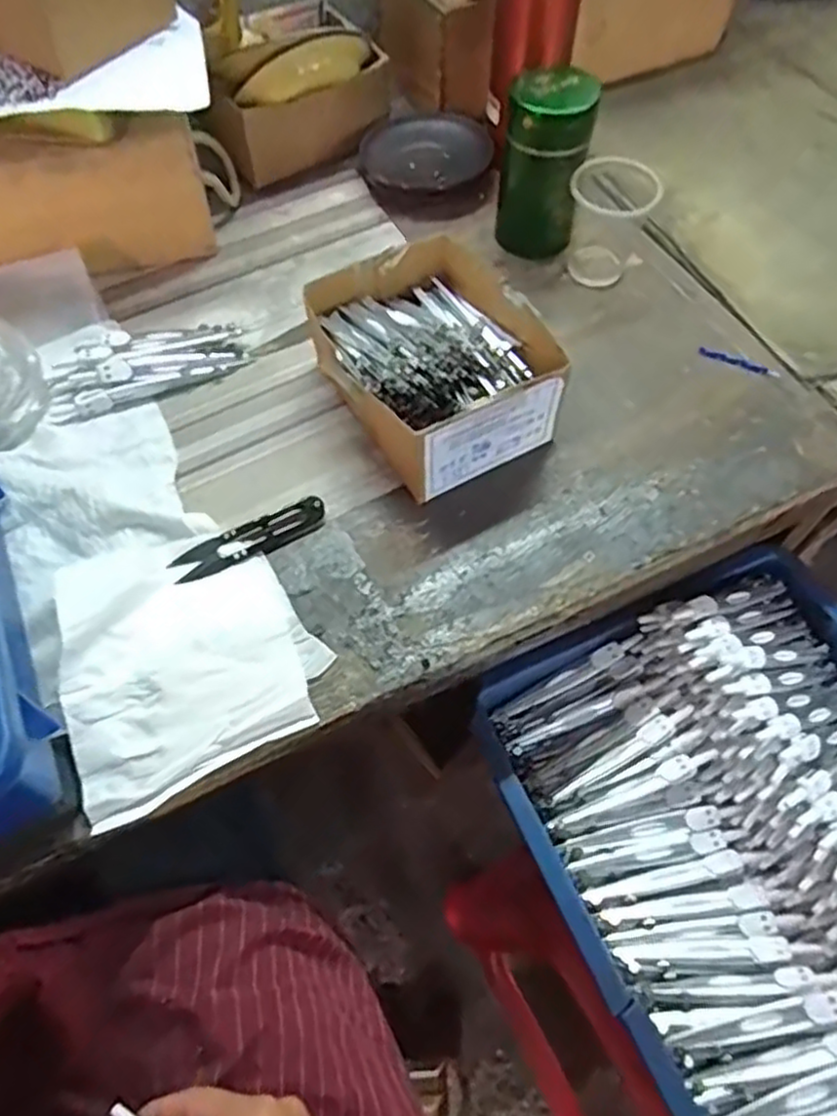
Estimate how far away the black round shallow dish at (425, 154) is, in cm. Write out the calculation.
Endpoints: (357, 161), (493, 147)
Real size ≈ 12.3 cm
Size in the image = √((493 − 357)² + (161 − 147)²) = 137 px
Focal length ≈ 690 px
Depth = focal length × real size ÷ size in the image = 690 × 12.3 ÷ 137 = 61.9 cm
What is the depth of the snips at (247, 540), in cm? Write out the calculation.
Endpoints: (170, 567), (323, 503)
Real size ≈ 10.6 cm
Size in the image = √((323 − 170)² + (567 − 503)²) = 166 px
Depth = focal length × real size ÷ size in the image = 690 × 10.6 ÷ 166 = 44.1 cm
